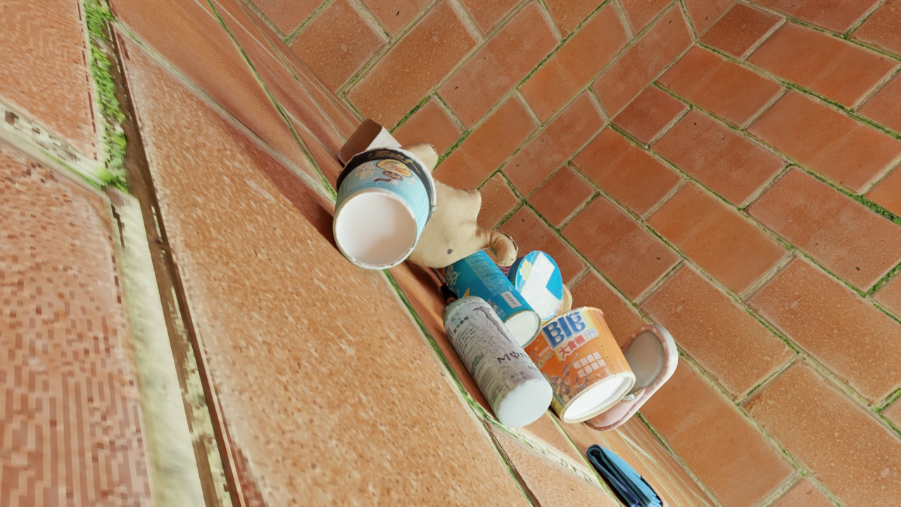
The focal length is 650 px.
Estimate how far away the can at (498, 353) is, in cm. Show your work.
Edge pixels: (460, 299), (535, 421)
Actual size ≈ 14.4 cm
Size in the image = √((535 - 460)² + (421 - 299)²) = 143 px
Distance = focal length × actual size / size in the image = 650 × 14.4 / 143 = 65.5 cm
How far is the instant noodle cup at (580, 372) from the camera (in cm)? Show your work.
Edge pixels: (555, 316), (603, 412)
Actual size ≈ 15.6 cm
Size in the image = √((603 - 555)² + (412 - 316)²) = 107 px
Distance = focal length × actual size / size in the image = 650 × 15.6 / 107 = 94.8 cm
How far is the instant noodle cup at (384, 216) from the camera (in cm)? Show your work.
Edge pixels: (384, 147), (384, 269)
Actual size ≈ 12.1 cm
Size in the image = 269 - 147 = 122 px
Distance = focal length × actual size / size in the image = 650 × 12.1 / 122 = 64.5 cm
